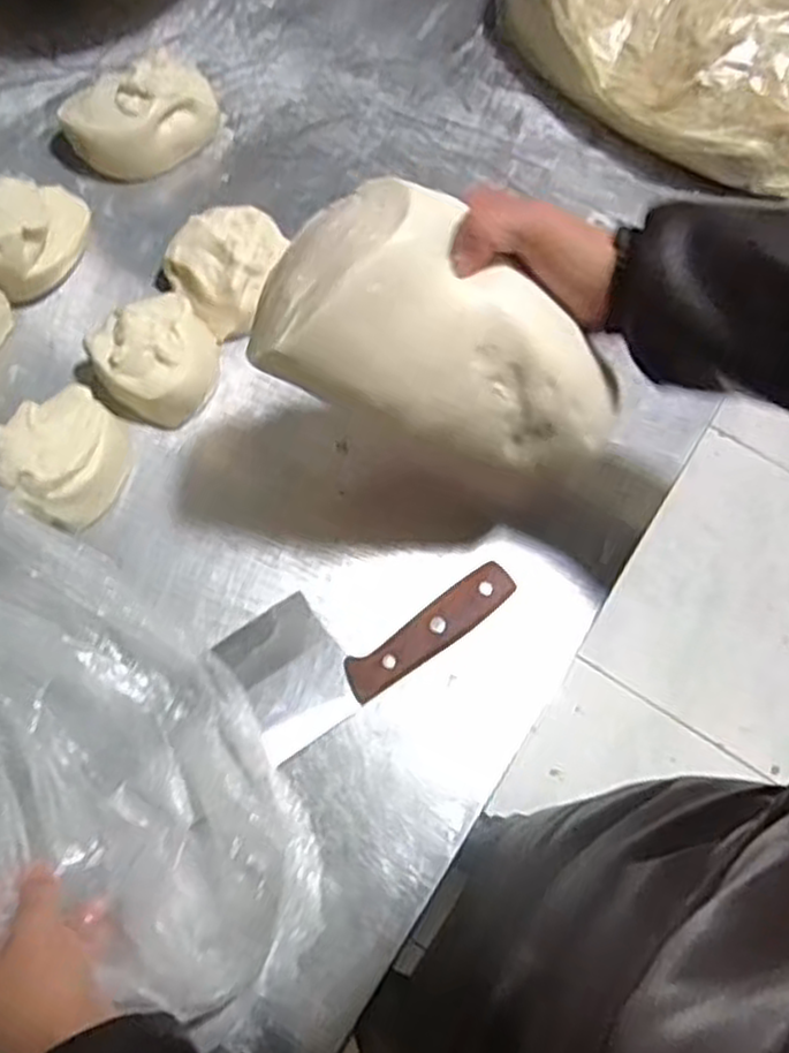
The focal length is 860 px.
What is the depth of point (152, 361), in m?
0.58
